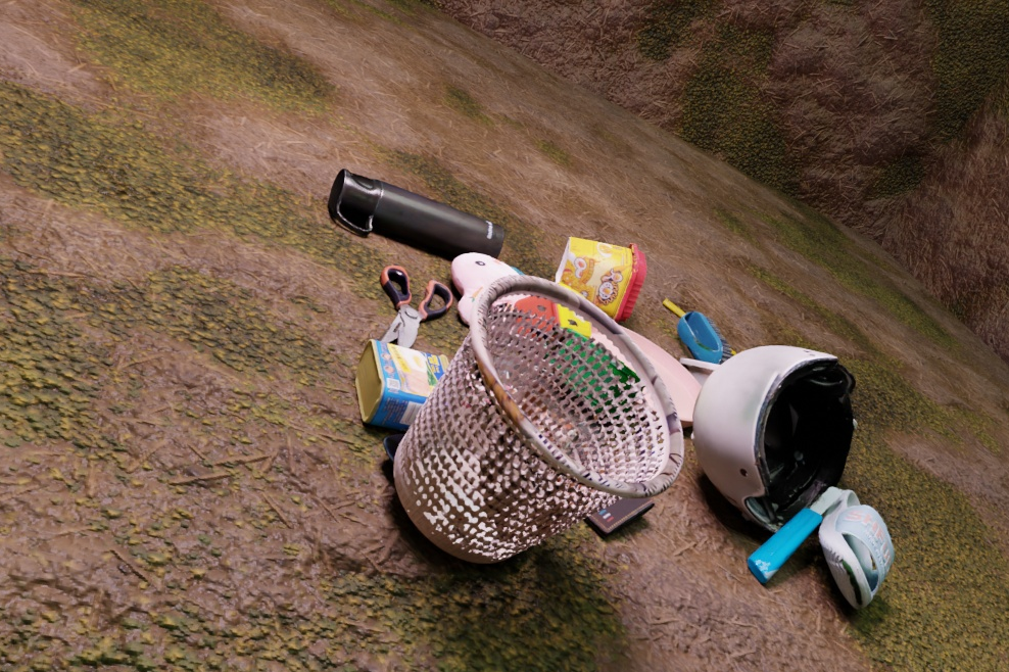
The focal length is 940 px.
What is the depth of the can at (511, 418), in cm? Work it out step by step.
Edges: (464, 362), (583, 475)
Real size across the view ~ 17.5 cm
Size in the image = sqrt((583 - 464)**2 + (475 - 362)**2) = 164 px
Depth = focal length * real size / size in the image = 940 * 17.5 / 164 = 100.3 cm
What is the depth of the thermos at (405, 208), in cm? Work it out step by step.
Edges: (329, 194), (501, 251)
Real size across the view ~ 25.4 cm
Size in the image = sqrt((501 - 329)**2 + (251 - 194)**2) = 181 px
Depth = focal length * real size / size in the image = 940 * 25.4 / 181 = 131.9 cm
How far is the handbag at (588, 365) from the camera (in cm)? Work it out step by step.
Edges: (551, 344), (630, 405)
Real size across the view ~ 12.5 cm
Size in the image = sqrt((630 - 551)**2 + (405 - 344)**2) = 100 px
Depth = focal length * real size / size in the image = 940 * 12.5 / 100 = 117.5 cm
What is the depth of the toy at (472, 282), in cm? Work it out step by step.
Edges: (459, 318), (516, 268)
Real size across the view ~ 10.2 cm
Size in the image = sqrt((516 - 459)**2 + (318 - 268)**2) = 76 px
Depth = focal length * real size / size in the image = 940 * 10.2 / 76 = 126.2 cm
